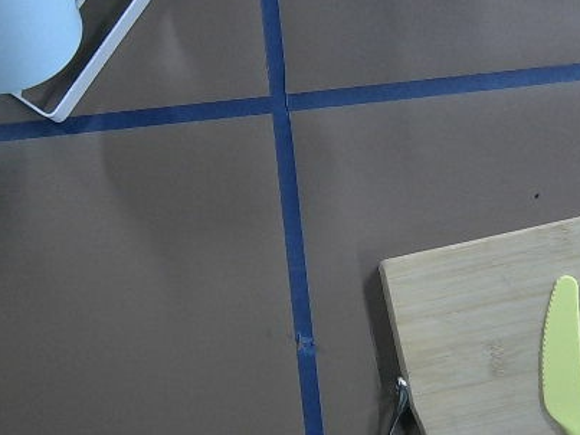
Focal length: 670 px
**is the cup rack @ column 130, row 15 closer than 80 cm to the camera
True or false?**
True.

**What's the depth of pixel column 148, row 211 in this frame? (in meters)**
It's roughly 0.376 m from the lens.

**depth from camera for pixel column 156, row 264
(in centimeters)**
Roughly 37.3 cm from the viewpoint.

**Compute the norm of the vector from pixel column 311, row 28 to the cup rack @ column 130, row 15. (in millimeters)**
Close to 102 mm.

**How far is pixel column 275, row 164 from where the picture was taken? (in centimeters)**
The depth is 37.6 cm.

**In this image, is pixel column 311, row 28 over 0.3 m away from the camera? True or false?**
True.

